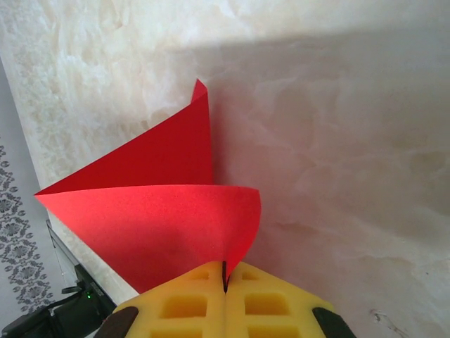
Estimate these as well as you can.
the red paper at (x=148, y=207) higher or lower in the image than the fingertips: higher
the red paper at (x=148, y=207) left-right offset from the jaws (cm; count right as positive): -2.6
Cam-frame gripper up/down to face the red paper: up
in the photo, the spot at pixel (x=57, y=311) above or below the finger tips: below
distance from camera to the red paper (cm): 9.3
